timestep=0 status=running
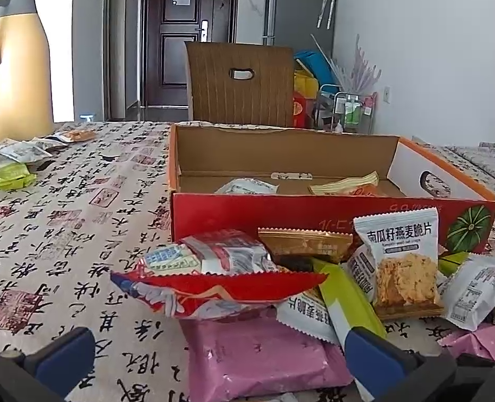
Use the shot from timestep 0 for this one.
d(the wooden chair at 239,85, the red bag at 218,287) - 1200 mm
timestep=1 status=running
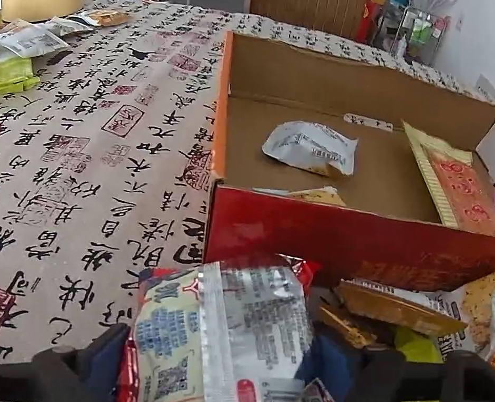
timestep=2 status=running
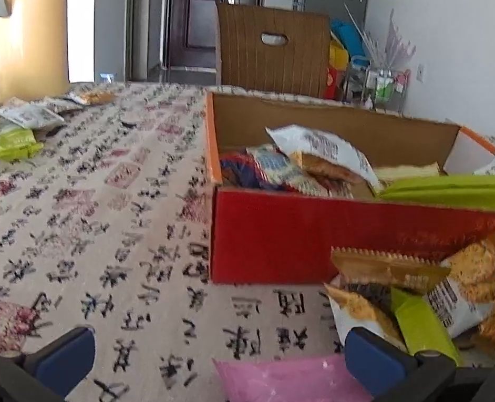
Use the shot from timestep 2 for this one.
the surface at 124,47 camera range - 3195 mm
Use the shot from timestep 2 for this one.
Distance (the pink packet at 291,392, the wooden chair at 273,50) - 1173 mm
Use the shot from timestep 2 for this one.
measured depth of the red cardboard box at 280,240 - 228 mm
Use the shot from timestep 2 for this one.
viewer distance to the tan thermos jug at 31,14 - 502 mm
